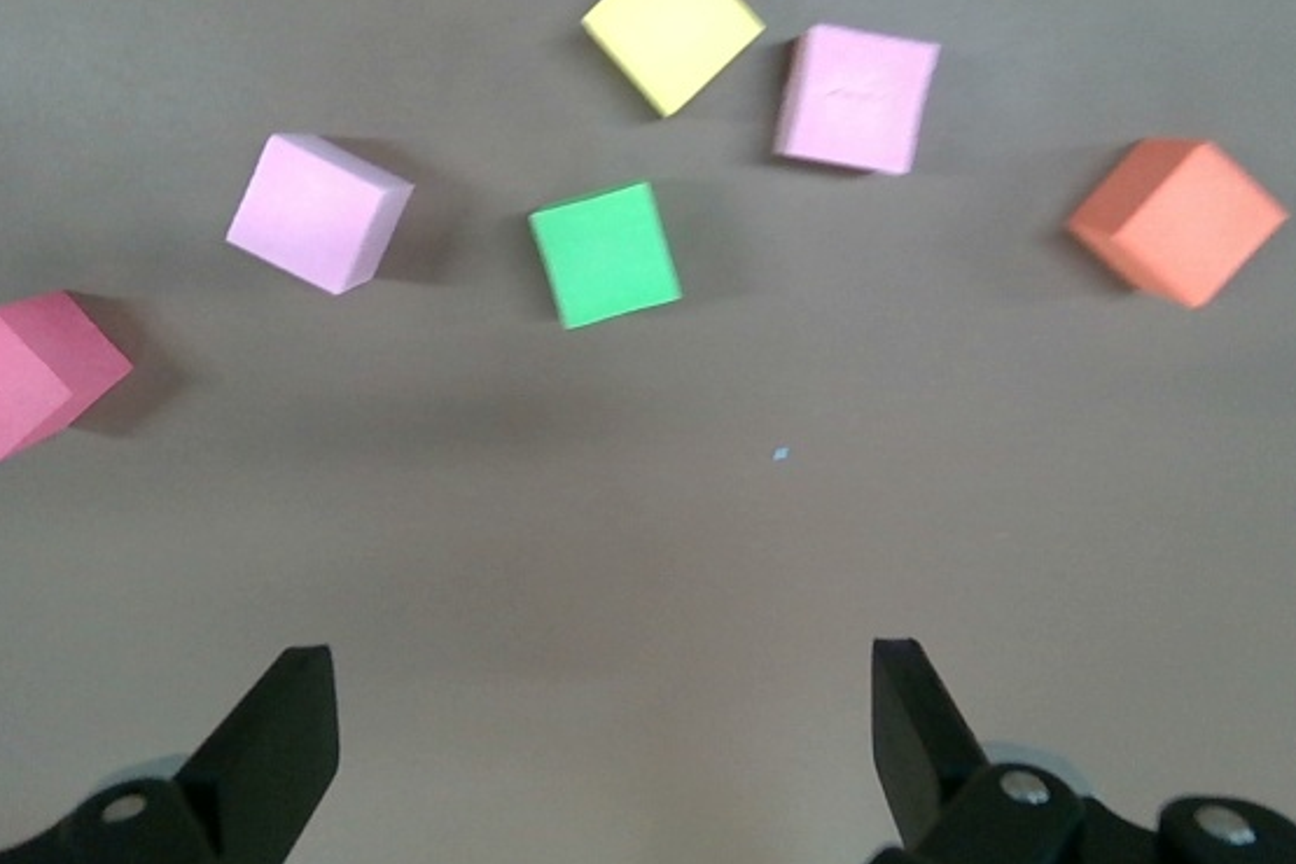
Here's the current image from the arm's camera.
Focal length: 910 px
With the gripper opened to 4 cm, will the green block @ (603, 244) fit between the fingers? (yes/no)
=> No.
